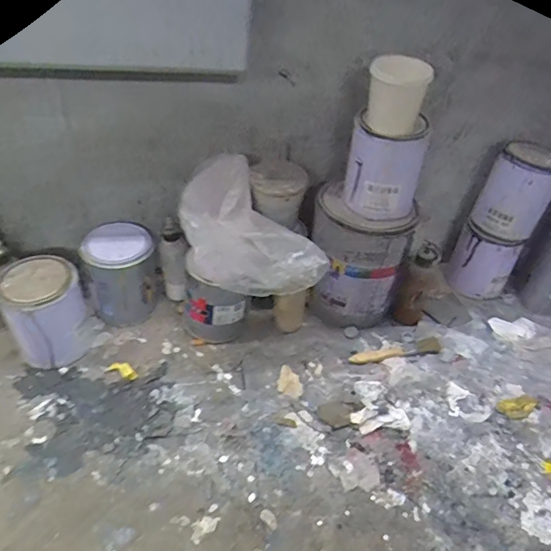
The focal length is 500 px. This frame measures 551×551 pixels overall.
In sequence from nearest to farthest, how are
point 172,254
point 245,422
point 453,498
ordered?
point 453,498, point 245,422, point 172,254

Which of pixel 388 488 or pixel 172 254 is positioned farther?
pixel 172 254

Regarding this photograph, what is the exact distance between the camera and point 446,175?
88.9cm

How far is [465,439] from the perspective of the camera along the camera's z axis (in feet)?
2.28

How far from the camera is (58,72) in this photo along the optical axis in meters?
0.66

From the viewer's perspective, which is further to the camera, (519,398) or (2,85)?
(519,398)

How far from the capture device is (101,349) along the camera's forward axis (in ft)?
2.55

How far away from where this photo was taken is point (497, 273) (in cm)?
87.9

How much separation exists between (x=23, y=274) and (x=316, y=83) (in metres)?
0.50

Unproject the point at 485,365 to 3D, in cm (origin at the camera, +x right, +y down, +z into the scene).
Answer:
(33.6, 14.5, 80.0)

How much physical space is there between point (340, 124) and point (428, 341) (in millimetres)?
379

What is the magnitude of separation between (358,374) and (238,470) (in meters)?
0.24

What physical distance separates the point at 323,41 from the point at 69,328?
53.5cm

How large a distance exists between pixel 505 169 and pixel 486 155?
0.122 ft

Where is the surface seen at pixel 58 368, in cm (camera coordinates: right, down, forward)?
(-32.2, 13.9, 74.4)

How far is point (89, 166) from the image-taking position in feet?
2.50

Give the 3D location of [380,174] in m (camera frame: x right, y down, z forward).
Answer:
(0.146, -0.141, 0.693)

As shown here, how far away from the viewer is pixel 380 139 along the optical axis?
65.9cm

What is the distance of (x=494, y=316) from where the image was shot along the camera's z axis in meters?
0.88

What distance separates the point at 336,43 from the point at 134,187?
374mm

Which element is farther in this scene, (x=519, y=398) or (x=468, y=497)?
(x=519, y=398)

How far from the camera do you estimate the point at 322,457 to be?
662 mm

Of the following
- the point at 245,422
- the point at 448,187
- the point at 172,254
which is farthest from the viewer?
the point at 448,187
